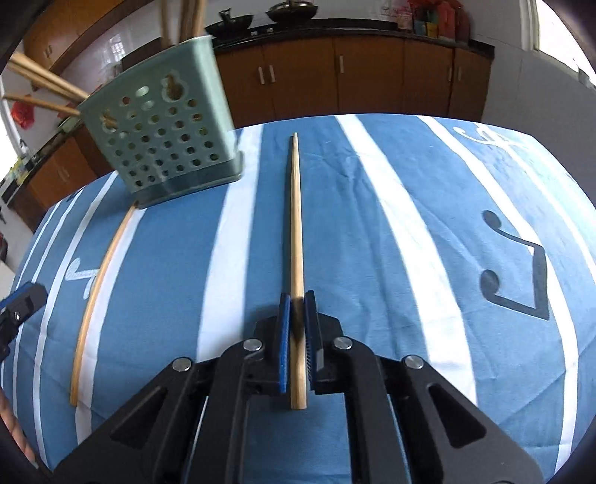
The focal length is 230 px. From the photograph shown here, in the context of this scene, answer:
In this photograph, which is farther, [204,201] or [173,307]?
[204,201]

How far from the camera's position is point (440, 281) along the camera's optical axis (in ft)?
0.406

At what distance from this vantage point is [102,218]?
22.1cm

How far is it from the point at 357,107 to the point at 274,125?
116.1cm

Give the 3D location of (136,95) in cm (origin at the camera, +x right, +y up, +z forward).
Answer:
(-12.7, 11.6, 12.0)

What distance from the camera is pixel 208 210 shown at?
192mm

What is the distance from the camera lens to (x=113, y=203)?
0.775 feet

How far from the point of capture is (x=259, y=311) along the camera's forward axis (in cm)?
12.9

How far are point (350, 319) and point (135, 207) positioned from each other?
0.827 feet

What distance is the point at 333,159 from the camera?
215 millimetres

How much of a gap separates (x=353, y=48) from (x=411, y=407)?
4.532 ft

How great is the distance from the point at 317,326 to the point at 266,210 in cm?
11.6

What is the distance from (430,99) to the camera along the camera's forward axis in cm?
108.0

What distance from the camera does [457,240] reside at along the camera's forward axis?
14.0cm

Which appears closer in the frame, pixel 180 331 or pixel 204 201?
pixel 180 331

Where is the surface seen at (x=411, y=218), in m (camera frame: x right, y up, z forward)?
(0.085, 0.017, 0.158)

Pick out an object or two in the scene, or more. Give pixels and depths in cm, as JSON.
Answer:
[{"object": "blue-and-white striped cloth", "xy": [391, 179], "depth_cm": 18.8}, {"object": "chopstick", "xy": [295, 209], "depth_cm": 16.8}]

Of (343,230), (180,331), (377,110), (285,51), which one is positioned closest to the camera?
(180,331)
